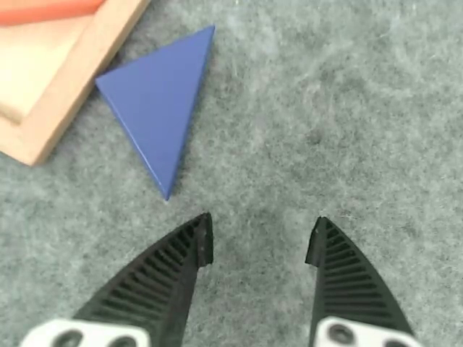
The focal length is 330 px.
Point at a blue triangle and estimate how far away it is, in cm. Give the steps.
Location: (150, 93)
Edges: (99, 88), (191, 113)
Span in the image = sqrt((191 - 99)**2 + (113 - 88)**2) = 95 px
Actual span ~ 3.2 cm
Distance from the camera = focal length * actual span / span in the image = 330 * 3.2 / 95 = 11.1 cm
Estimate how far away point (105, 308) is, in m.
0.079
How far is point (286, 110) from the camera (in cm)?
13.6
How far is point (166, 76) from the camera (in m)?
0.115
